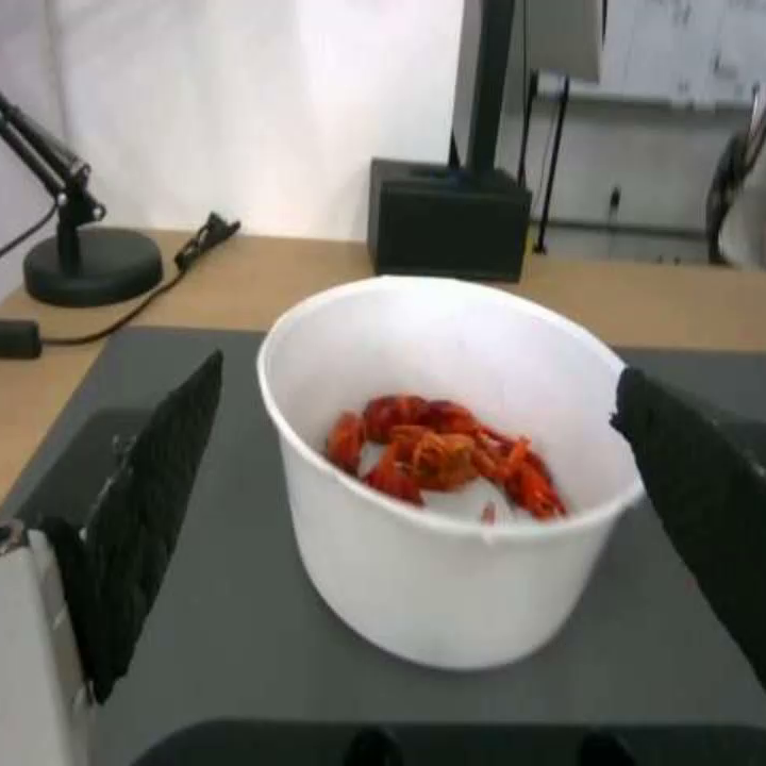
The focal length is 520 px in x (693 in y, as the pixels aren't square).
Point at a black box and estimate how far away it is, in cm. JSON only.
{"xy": [440, 221], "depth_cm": 65.3}
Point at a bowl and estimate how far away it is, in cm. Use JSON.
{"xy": [444, 588], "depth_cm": 25.2}
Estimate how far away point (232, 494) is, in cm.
37.0
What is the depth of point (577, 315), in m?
0.643
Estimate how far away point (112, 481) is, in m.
0.083
